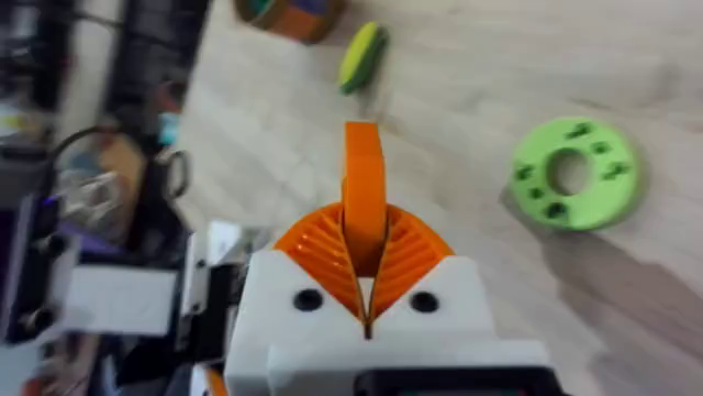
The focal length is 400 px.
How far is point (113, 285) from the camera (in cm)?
35.6
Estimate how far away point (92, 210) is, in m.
1.309
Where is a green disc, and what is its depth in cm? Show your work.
Location: (589, 209)
Opposite edges: (568, 227), (584, 117)
Size in the image = sqrt((584 - 568)^2 + (227 - 117)^2) = 111 px
True size: about 8.5 cm
Depth = focal length * true size / size in the image = 400 * 8.5 / 111 = 30.6 cm
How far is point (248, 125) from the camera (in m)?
0.690
